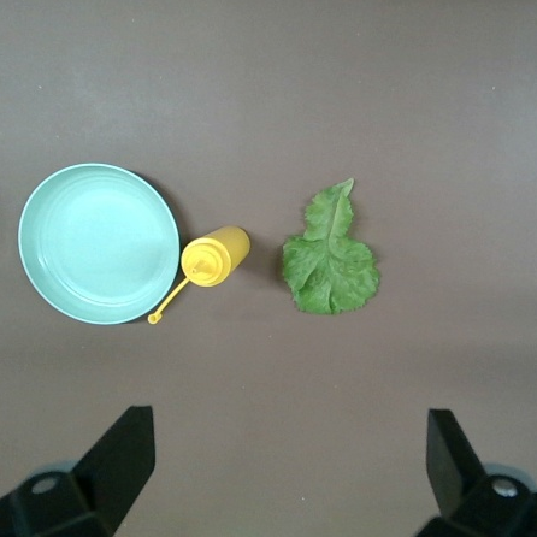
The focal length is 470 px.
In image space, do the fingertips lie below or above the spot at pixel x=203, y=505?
above

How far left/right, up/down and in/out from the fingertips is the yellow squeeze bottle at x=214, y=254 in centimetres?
9.0 centimetres left / 2.4 centimetres up / 27.6 centimetres forward

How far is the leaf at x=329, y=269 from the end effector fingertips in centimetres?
roughly 41.3 centimetres

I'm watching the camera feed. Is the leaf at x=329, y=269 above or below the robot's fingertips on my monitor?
above

